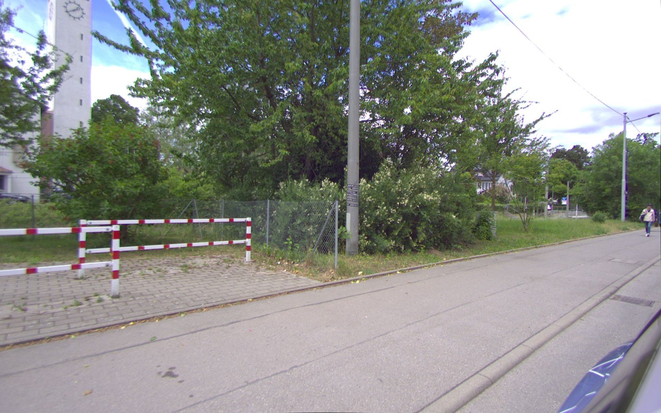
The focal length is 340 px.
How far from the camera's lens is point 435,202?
9099 millimetres

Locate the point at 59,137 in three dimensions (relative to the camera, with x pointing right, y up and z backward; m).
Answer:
(-5.68, 1.33, -7.29)

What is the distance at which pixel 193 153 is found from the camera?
44.9ft

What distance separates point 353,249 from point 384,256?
2.95 feet

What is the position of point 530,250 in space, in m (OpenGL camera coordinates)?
(6.47, -1.47, -10.80)

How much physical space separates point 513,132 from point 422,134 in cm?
746

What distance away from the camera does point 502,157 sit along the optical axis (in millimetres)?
16014

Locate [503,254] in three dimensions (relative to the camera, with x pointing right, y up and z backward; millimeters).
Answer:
(5235, -1461, -10061)

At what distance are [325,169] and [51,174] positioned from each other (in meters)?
8.38

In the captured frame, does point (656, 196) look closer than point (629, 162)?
No

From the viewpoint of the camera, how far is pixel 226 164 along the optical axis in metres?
12.4

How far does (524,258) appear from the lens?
9064 mm

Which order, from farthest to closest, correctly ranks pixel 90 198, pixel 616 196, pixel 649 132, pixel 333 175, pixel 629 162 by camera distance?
1. pixel 649 132
2. pixel 616 196
3. pixel 629 162
4. pixel 333 175
5. pixel 90 198

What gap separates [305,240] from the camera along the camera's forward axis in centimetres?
832

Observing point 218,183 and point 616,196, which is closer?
point 218,183

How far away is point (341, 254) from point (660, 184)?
1487 inches

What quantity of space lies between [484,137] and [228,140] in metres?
14.0

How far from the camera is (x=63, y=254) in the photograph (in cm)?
757

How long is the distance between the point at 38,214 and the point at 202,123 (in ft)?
19.0

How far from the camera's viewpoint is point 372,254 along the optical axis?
28.6 feet

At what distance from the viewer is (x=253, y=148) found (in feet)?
47.8

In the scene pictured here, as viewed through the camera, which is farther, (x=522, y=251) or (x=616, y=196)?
(x=616, y=196)

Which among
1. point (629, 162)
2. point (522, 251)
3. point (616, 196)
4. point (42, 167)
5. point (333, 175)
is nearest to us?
point (42, 167)
